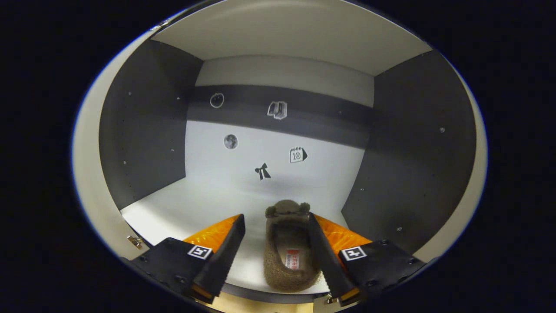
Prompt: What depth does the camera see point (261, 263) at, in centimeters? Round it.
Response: 17 cm.

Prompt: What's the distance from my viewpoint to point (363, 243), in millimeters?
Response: 75 mm.

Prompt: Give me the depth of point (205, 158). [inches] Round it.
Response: 15 in.

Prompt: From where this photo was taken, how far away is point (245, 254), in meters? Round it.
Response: 0.18 m.

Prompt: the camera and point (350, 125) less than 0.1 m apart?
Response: No.

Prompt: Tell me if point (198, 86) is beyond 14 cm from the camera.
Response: Yes.

